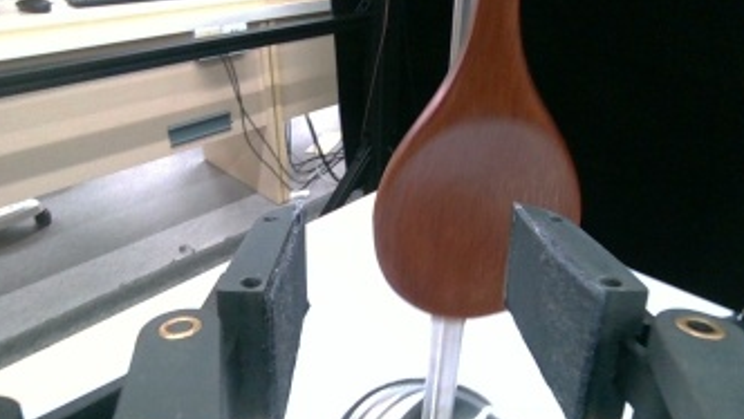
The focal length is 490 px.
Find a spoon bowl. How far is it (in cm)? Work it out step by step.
Location: (473, 205)
Edges: (425, 108), (574, 171)
Apparent size = √((574 - 425)² + (171 - 108)²) = 162 px
Physical size ≈ 5.6 cm
Distance = focal length × physical size / apparent size = 490 × 5.6 / 162 = 16.9 cm
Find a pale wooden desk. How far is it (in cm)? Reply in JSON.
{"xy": [48, 137], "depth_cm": 120.4}
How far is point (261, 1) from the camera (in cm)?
143.4
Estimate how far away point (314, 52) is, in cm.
164.7
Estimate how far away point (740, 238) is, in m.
1.10
